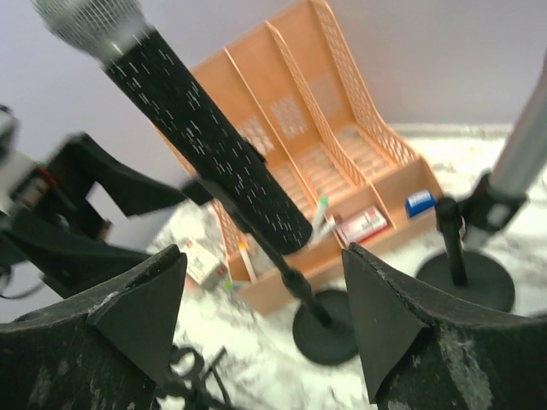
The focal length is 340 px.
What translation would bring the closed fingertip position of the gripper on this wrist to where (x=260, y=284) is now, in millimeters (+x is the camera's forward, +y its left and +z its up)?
(319, 16, -87)

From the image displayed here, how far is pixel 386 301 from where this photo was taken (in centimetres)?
8.9

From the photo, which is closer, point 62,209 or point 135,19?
point 135,19

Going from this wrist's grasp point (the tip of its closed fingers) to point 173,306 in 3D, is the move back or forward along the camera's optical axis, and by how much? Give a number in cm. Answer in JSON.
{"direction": "back", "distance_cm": 1.9}

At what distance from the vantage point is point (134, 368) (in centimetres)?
9.5

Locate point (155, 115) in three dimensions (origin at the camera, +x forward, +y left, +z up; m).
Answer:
(0.194, 0.070, 0.053)

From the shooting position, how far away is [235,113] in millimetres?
637

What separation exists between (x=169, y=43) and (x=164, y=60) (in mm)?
724

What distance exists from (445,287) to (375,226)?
0.12 metres

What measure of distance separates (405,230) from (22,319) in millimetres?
472

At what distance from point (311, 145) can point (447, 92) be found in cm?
27.5

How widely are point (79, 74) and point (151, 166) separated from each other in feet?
0.80

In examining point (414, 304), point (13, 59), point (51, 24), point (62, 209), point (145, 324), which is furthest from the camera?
point (13, 59)

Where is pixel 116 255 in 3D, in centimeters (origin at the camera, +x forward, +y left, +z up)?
(25.9, 12.4, -3.8)

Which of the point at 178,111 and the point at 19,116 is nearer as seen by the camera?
the point at 178,111

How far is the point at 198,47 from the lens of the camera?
2.535 ft

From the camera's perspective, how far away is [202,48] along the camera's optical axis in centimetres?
76.8

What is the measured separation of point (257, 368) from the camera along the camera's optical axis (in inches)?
18.72

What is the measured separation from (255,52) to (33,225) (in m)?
0.46

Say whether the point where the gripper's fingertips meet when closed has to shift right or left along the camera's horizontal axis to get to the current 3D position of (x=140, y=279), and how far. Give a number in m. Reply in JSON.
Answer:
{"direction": "left", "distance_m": 0.035}

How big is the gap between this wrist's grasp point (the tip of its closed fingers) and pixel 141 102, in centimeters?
11.4

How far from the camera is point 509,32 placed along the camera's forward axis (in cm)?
45.5

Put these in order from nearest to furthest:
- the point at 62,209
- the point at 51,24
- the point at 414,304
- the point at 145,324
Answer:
the point at 414,304, the point at 145,324, the point at 51,24, the point at 62,209

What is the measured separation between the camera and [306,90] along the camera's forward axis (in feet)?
1.84

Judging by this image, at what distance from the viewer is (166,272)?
0.398 feet

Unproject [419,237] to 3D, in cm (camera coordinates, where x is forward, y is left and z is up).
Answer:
(49.7, -21.3, -4.5)

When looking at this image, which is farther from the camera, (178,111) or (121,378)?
(178,111)
